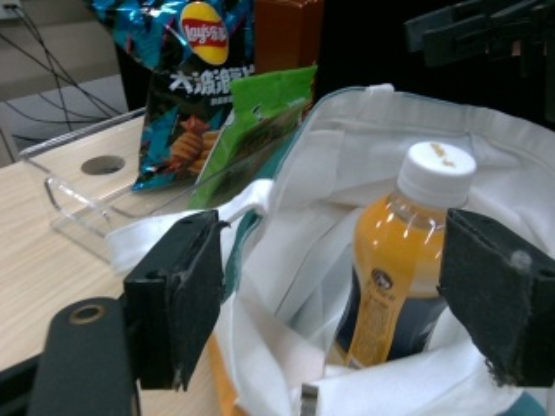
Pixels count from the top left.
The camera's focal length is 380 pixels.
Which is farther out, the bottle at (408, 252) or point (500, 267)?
The bottle at (408, 252)
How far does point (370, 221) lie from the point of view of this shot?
18.0 cm
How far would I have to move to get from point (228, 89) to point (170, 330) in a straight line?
33.2 cm
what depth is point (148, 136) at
38.6 cm
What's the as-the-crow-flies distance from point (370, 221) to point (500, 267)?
10.6 cm
